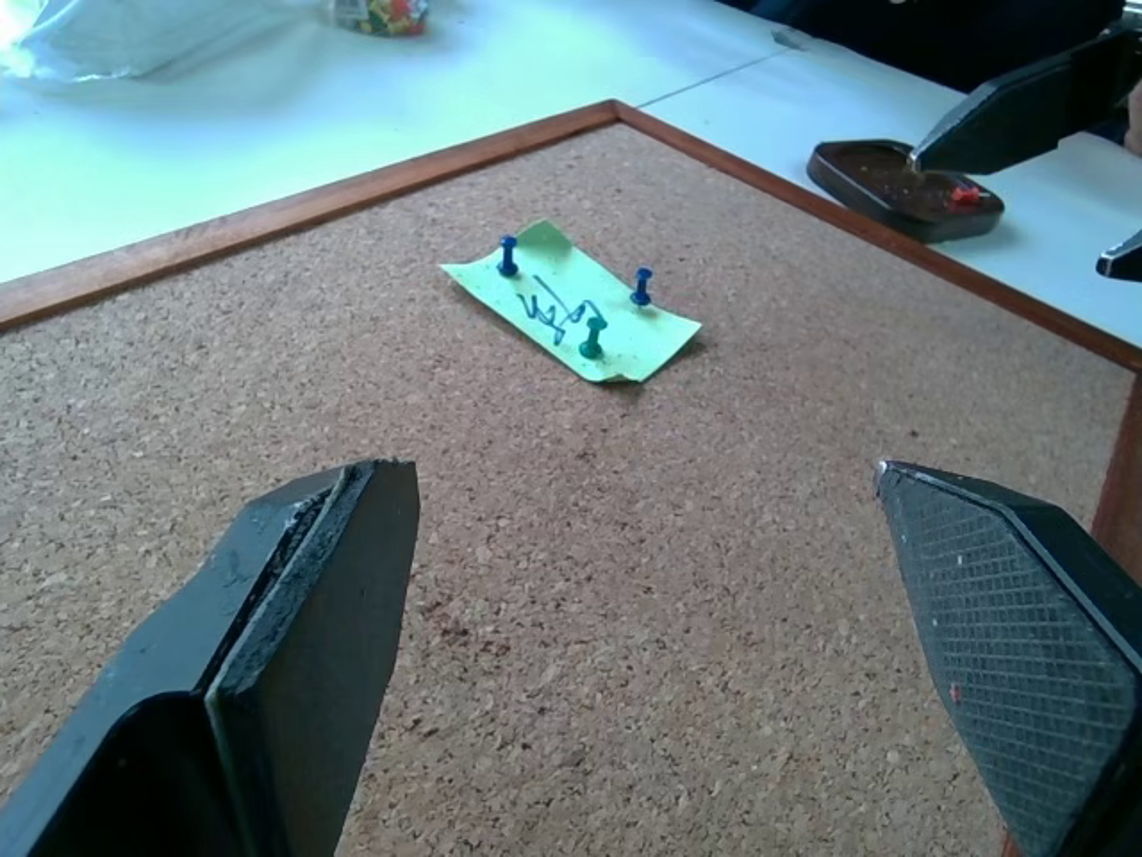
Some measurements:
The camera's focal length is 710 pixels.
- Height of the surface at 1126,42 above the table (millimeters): 117
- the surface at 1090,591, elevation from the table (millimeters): 107
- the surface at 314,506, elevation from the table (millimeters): 91
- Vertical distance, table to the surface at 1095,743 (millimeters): 102
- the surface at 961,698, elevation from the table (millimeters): 84
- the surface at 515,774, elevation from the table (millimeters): 16
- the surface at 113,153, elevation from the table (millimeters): 0
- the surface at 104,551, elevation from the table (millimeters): 16
